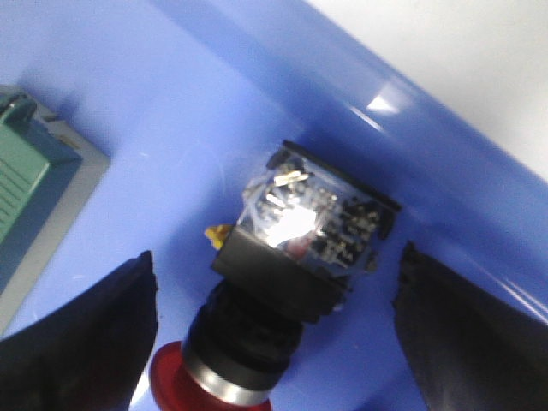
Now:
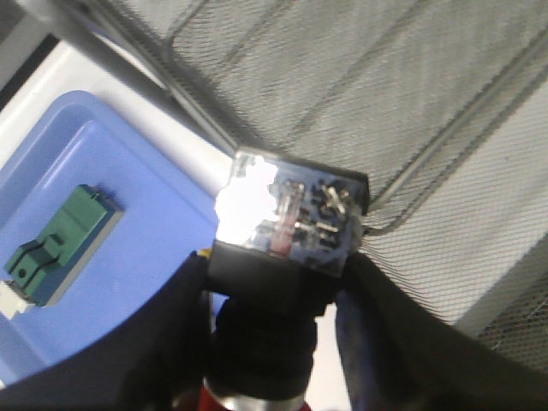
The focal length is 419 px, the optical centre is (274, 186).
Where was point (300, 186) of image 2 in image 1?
moved
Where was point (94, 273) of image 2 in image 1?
hidden
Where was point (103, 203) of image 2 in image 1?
[36, 137]
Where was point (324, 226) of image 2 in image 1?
moved
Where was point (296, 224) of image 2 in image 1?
moved
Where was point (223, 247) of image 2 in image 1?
moved
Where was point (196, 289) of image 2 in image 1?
on the gripper
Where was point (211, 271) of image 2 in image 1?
on the gripper
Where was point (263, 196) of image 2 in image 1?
moved
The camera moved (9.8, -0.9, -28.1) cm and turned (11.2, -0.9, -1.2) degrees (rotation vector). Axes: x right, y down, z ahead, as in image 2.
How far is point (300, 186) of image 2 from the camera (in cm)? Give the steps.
Same point in image 1: it moved, so can't triangulate
Depth by eye ~ 11.0 cm
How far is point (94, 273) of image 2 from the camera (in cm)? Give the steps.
Same point in image 1: hidden, so can't triangulate
Depth by eye ~ 42.7 cm
